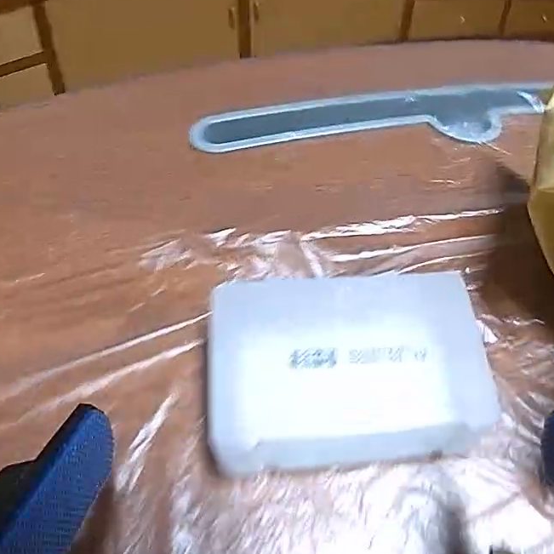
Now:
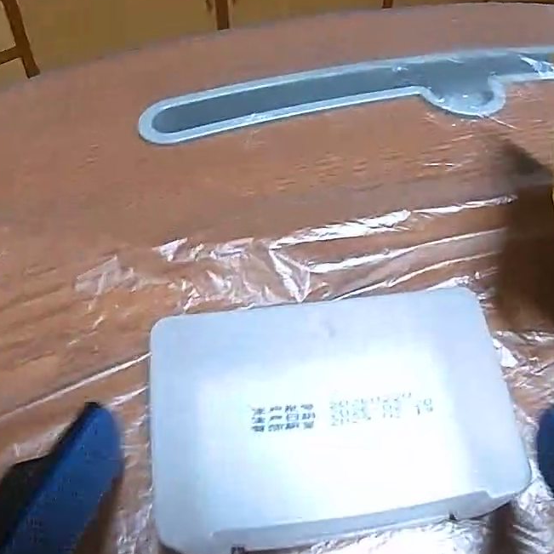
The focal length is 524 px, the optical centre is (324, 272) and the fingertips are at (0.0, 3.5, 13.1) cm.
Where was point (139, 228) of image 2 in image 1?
[193, 219]
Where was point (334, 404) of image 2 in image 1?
[352, 351]
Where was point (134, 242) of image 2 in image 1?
[190, 229]
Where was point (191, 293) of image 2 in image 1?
[237, 272]
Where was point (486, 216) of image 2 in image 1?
[478, 224]
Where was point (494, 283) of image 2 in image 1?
[482, 278]
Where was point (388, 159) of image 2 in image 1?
[400, 175]
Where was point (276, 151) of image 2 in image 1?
[307, 163]
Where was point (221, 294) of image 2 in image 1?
[261, 274]
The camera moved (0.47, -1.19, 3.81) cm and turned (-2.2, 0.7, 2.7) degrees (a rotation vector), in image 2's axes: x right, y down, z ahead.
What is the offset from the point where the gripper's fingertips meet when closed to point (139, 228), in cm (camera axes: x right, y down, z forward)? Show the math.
Match in image 1: (193, 219)
Lens distortion: too large to triangulate
Depth by eye: about 16.4 cm
Right of the camera: about -6.0 cm
Down from the camera: about -1.4 cm
From the fingertips = (right, down, depth) - fingertips = (-6.0, -1.4, 16.4) - (0.0, 3.5, 13.1) = (-6.0, -4.9, 3.3) cm
Would the fingertips close on that exact spot? no
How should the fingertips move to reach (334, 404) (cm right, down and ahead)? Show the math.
Match in image 1: (352, 351)
Lens distortion: small
Without the rotation = (352, 351) rotated by (2.2, -0.7, -2.7) degrees = (349, 329)
Disparity in y = 329 - 404 = -75 px
Pixels from centre = 329 - 272 = 57 px
Depth = (focal length * move down - pixels from centre * move ahead) / disparity = (524 * (-1.19) - 57 * 3.81) / (-75) = (-623.56 - 217.17) / (-75) = -840.73 / (-75) = 11.2 cm
Right of the camera = (x - centre x) * depth / focal length = (334 - 324) * 11.2 / 524 = 0.2 cm
Down from the camera = (y - centre y) * depth / focal length = (404 - 272) * 11.2 / 524 = 2.8 cm
From the fingertips = (right, down, depth) - fingertips = (0.2, 2.8, 11.2) - (0.0, 3.5, 13.1) = (0.2, -0.7, -1.9) cm
Would the fingertips close on that exact spot? maybe
